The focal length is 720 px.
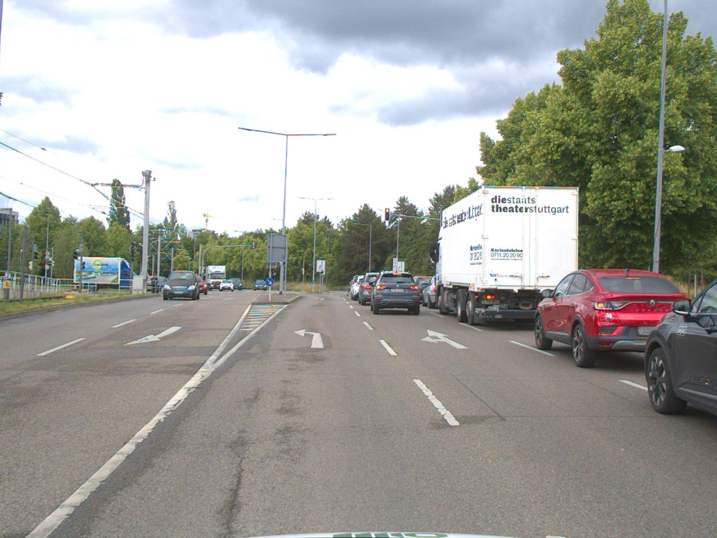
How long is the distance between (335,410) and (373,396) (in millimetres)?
1172

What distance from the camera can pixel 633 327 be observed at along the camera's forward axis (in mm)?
10645

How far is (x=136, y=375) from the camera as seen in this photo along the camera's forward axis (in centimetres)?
1026

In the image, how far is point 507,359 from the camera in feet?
41.2

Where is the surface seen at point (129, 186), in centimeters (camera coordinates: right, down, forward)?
(-1553, -532, 4890)

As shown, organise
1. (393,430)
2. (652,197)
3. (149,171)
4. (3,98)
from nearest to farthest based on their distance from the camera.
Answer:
(393,430)
(3,98)
(652,197)
(149,171)

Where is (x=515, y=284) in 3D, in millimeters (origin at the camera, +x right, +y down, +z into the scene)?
(4147, 402, 19226)

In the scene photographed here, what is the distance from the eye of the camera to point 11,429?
6.85 meters

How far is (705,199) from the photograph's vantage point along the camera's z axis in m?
26.9

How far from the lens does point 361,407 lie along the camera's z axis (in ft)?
26.3

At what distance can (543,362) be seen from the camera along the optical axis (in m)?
12.3

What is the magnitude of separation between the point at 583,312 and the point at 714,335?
4976 millimetres

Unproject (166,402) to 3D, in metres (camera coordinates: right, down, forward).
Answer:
(-2.17, 1.44, 8.19)

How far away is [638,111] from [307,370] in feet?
76.3

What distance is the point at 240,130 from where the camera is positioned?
172ft

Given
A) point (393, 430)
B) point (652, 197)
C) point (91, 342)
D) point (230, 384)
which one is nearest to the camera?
point (393, 430)

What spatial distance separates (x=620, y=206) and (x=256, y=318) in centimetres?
1368

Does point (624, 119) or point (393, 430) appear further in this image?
point (624, 119)

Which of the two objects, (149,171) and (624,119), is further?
(149,171)

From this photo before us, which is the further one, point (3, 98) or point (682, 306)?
point (3, 98)

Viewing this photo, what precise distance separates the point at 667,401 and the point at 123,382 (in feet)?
22.2

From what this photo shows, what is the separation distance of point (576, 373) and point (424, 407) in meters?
3.85

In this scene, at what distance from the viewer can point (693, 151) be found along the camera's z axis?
27.5 metres
